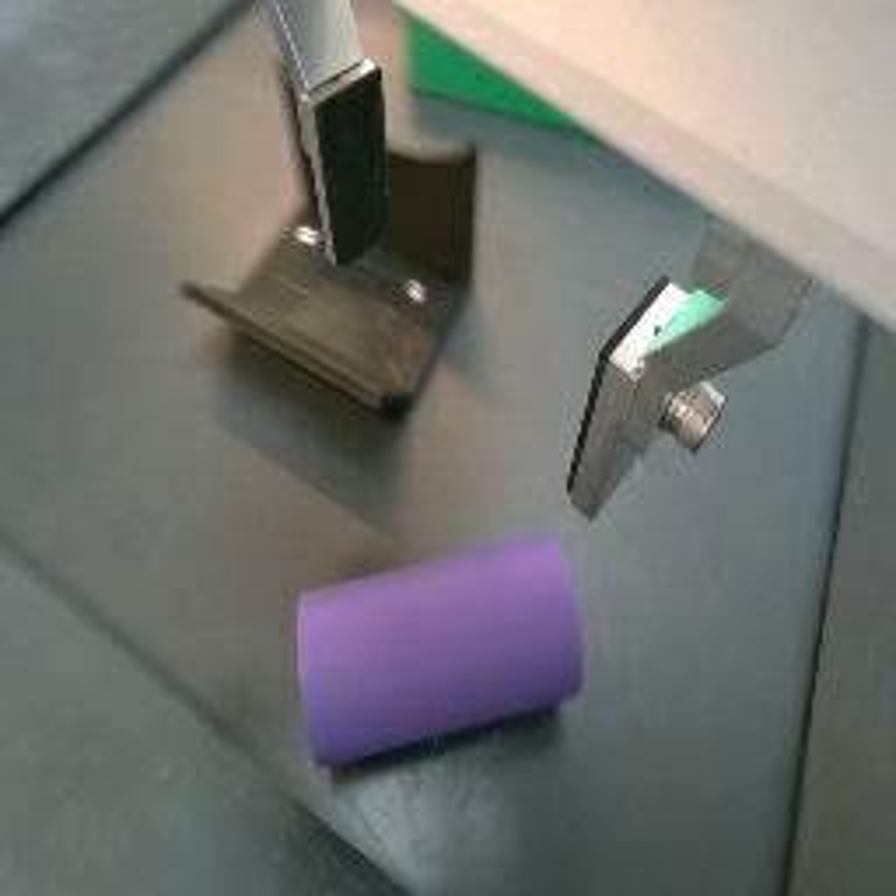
the purple cylinder peg at (411, 656) estimated length = 0.098 m
